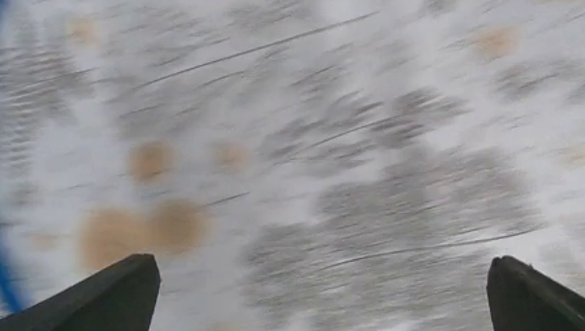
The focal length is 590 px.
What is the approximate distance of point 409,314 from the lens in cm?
29.5

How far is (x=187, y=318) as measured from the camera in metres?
0.33

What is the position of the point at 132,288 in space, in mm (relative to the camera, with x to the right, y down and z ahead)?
(-36, 28, 132)

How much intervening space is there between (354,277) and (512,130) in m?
0.11

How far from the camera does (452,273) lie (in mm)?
288

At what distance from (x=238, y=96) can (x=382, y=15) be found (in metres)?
0.09

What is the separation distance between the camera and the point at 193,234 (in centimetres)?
32.3

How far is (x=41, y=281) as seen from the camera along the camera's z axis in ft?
1.15

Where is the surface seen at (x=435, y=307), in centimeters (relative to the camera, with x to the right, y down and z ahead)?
(7.3, 7.3, 29.2)

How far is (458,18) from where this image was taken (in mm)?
280

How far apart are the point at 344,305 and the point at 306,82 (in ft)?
0.39

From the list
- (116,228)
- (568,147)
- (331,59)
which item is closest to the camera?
(568,147)

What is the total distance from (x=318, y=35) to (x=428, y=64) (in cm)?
5.7

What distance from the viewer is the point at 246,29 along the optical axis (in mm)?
307

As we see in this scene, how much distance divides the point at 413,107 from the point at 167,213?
0.14 m

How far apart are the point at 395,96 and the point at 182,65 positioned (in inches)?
4.51

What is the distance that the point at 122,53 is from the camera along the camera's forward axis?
0.33 m

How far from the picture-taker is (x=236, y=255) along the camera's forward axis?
0.32 metres

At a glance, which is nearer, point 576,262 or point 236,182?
point 576,262

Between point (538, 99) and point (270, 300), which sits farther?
point (270, 300)

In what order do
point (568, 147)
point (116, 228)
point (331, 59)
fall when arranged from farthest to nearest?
point (116, 228) > point (331, 59) > point (568, 147)

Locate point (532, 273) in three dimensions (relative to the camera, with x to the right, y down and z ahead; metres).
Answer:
(0.052, 0.023, 0.123)

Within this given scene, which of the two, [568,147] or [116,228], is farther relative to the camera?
[116,228]
